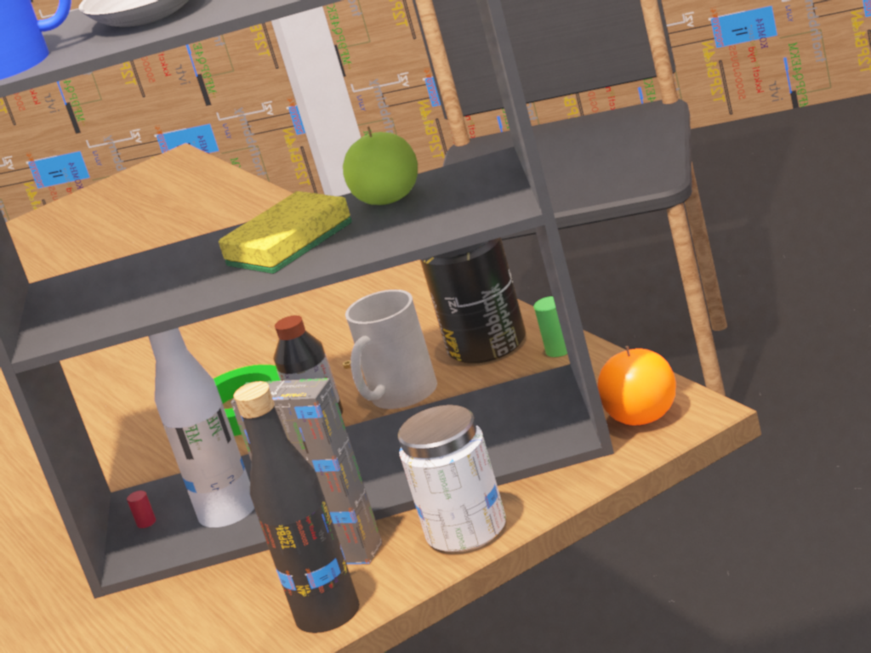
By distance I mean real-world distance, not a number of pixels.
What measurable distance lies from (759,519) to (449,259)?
1.165 meters

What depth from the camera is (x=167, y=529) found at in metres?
1.900

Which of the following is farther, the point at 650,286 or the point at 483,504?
the point at 650,286

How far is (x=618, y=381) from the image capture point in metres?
1.830

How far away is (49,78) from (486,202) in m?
0.414

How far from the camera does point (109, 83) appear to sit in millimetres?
4589

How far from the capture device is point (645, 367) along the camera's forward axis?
72.05 inches

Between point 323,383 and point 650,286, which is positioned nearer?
point 323,383

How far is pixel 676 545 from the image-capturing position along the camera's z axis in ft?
9.824

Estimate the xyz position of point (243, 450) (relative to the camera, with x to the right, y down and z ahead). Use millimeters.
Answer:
(-202, 130, 2029)

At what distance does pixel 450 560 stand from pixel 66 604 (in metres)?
0.385

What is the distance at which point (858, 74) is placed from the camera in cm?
438.1

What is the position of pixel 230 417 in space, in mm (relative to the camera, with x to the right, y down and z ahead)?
(-218, 97, 2052)

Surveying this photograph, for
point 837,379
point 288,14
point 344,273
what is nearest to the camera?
point 288,14

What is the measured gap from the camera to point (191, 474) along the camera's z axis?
1.855 m

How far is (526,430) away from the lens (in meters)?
1.891

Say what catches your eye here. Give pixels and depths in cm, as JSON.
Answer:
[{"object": "mug", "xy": [389, 350], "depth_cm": 199.3}, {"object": "cylinder", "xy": [549, 327], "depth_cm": 201.6}]

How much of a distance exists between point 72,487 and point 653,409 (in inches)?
21.96
